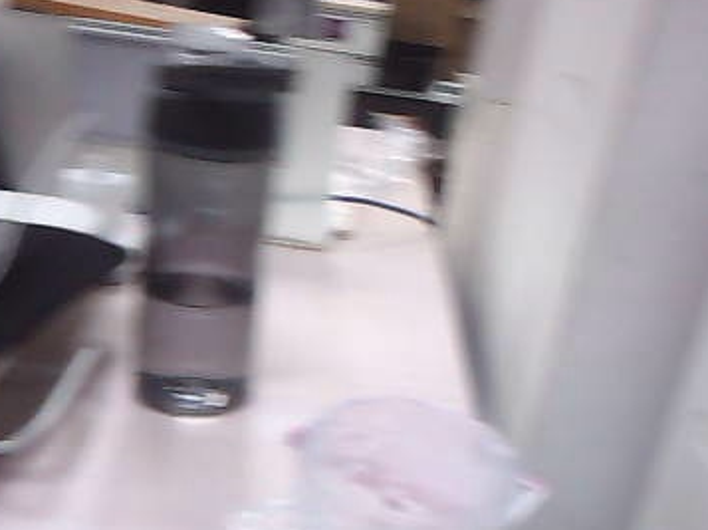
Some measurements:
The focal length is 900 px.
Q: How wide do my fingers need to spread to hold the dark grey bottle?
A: 56 mm
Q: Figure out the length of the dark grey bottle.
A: 203 mm
